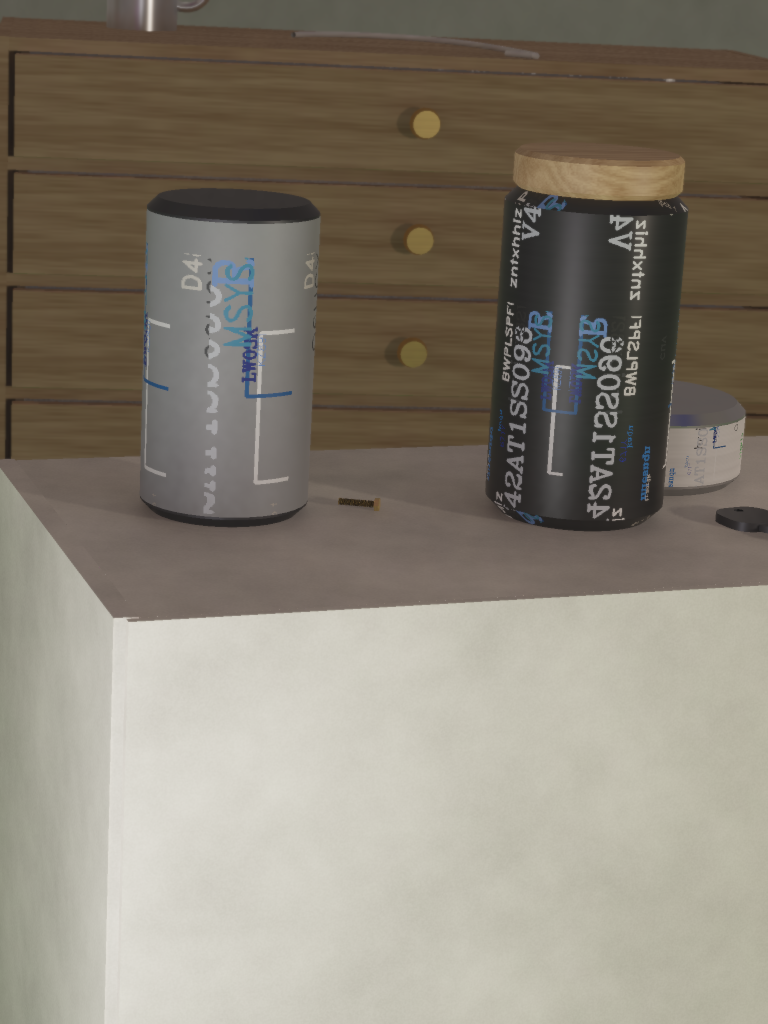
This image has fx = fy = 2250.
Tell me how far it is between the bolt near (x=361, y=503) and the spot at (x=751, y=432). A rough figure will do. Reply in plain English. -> 128 centimeters or so.
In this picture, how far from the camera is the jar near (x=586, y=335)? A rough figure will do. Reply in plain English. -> That's 86 centimeters.
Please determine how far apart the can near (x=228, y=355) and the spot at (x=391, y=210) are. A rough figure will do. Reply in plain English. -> roughly 120 centimeters
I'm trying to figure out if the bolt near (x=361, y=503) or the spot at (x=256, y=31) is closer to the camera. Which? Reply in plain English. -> The bolt near (x=361, y=503) is closer to the camera.
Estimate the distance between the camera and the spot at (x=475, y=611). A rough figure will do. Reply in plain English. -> The depth is 79 centimeters.
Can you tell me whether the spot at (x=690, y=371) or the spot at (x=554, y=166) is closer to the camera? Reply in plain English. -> The spot at (x=554, y=166) is closer to the camera.
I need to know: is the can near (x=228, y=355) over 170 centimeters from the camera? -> No.
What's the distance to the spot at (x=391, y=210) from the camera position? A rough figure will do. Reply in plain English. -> Depth: 202 centimeters.
